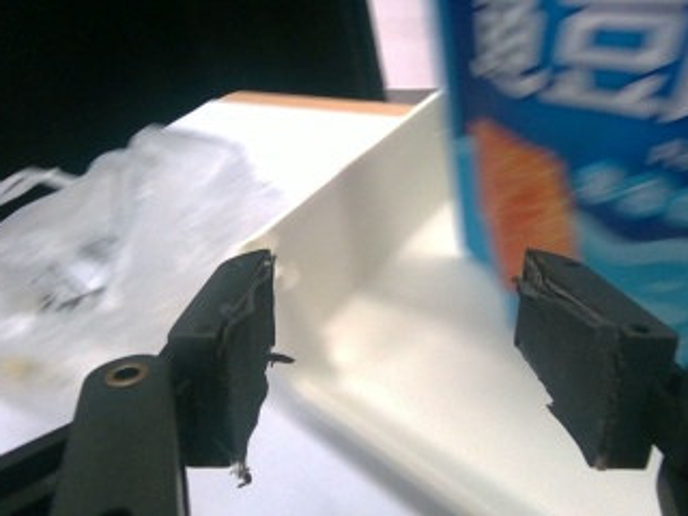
[request] So how far away from us is pixel [484, 222] in this picture? Measure in centimetres.
[reply] The depth is 25.8cm.
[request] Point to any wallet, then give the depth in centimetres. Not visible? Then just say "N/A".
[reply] N/A
[request] For this image, determine the depth of pixel [385, 44]. Measure in centimetres.
[reply] 185.2cm, roughly.
[request] Where in the image do you see any tray wall, and how far from the camera (in centimetres)? Not visible? Then just say "N/A".
[reply] [353, 239], 27.8cm
